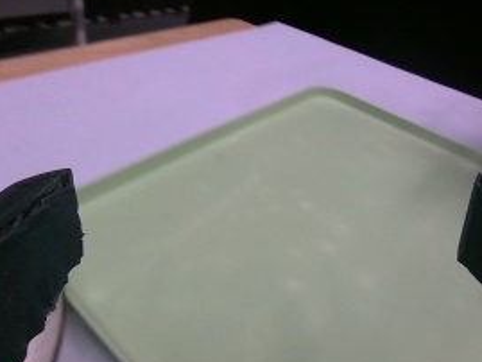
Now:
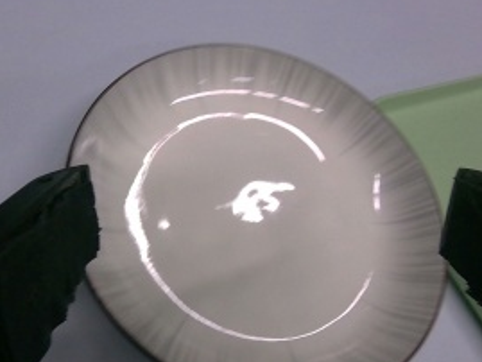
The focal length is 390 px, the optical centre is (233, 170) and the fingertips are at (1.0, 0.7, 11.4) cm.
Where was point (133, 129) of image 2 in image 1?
out of view
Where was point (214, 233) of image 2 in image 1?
out of view
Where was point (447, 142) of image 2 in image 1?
[144, 215]
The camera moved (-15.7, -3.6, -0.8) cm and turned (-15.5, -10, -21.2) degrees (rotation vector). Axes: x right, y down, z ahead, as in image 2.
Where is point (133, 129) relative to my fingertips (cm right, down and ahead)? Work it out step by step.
In image 1: out of view, so can't triangulate
Depth by eye ≈ 20.2 cm
Right of the camera = (x - centre x) · depth / focal length = (133 - 233) · 20.2 / 390 = -5.2 cm
Down from the camera = (y - centre y) · depth / focal length = (129 - 170) · 20.2 / 390 = -2.1 cm
Offset = (right, down, depth) - fingertips = (-5.2, -2.1, 20.2) - (1.0, 0.7, 11.4) = (-6.2, -2.8, 8.8) cm
Would closing now pinch that exact spot? no
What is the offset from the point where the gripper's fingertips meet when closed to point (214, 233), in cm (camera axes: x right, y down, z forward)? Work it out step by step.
In image 1: out of view, so can't triangulate
Depth by eye ≈ 19.2 cm
Right of the camera = (x - centre x) · depth / focal length = (214 - 233) · 19.2 / 390 = -0.9 cm
Down from the camera = (y - centre y) · depth / focal length = (233 - 170) · 19.2 / 390 = 3.1 cm
Offset = (right, down, depth) - fingertips = (-0.9, 3.1, 19.2) - (1.0, 0.7, 11.4) = (-1.9, 2.4, 7.8) cm
Would closing now pinch that exact spot? no
